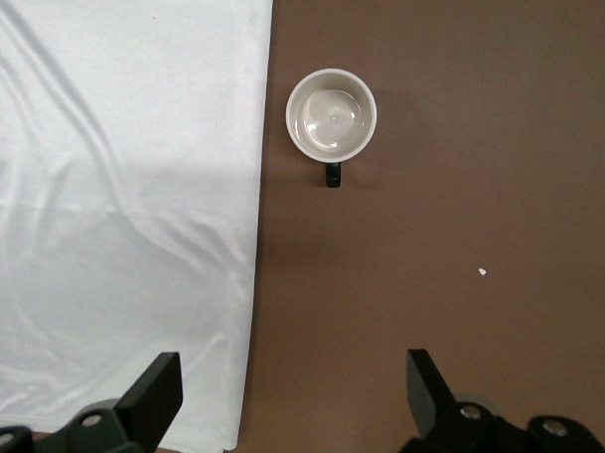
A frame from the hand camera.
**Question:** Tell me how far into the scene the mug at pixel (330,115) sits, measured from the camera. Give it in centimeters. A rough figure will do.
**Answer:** Looks like 48 centimetres.

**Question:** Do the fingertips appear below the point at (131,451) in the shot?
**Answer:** No.

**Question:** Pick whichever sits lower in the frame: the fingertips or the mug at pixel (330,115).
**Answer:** In the frame, the fingertips appear lower than the mug at pixel (330,115).

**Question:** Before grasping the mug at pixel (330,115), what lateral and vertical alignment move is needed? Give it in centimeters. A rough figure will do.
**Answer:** Shift 3 centimetres to the right and 15 centimetres up.

